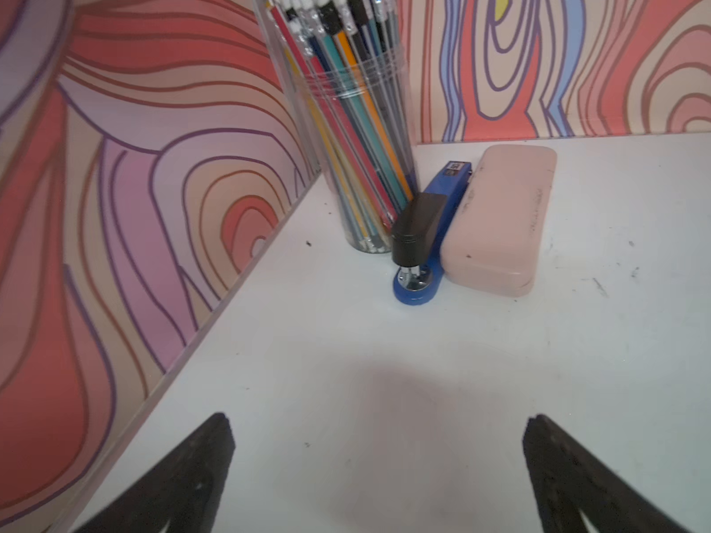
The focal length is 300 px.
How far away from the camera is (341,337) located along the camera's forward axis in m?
0.236

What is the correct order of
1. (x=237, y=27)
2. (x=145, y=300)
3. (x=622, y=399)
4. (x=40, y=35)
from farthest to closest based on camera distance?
1. (x=237, y=27)
2. (x=145, y=300)
3. (x=40, y=35)
4. (x=622, y=399)

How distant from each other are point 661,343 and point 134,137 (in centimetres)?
41.8

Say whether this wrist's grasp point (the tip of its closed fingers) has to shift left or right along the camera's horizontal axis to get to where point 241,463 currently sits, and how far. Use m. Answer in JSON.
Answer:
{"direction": "left", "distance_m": 0.079}

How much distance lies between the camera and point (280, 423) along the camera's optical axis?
0.206 metres

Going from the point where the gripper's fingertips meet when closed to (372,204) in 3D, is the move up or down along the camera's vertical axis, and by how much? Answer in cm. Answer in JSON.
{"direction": "up", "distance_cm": 9.7}

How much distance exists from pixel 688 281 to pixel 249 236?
0.420 meters

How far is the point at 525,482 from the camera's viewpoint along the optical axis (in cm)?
15.1

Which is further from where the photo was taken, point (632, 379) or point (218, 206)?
point (218, 206)

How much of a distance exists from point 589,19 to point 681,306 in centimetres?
27.9

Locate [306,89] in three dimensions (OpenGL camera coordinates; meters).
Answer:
(-0.032, 0.109, -0.197)

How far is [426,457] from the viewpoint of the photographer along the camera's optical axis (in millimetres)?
170

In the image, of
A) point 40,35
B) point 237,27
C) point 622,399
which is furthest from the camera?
point 237,27

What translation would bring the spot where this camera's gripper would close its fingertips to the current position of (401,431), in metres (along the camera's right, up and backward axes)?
(0.022, -0.045, -0.086)

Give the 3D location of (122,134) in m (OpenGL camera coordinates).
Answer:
(-0.194, 0.103, -0.260)

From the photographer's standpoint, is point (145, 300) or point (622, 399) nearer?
point (622, 399)

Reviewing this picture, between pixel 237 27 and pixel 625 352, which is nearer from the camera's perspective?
pixel 625 352

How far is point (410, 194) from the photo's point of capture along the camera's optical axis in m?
0.251

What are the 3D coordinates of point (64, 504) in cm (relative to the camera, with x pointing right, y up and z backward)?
(-22.7, -17.4, -25.2)

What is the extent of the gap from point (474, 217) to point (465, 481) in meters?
0.170

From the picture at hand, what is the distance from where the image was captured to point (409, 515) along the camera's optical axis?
156 mm

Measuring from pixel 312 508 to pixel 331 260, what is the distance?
0.599 feet

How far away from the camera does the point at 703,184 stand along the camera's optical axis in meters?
0.238

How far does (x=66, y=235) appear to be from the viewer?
0.236 meters

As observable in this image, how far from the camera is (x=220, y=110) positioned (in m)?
0.337

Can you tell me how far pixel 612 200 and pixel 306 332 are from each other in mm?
293

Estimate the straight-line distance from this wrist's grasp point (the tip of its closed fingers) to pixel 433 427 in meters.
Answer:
0.102
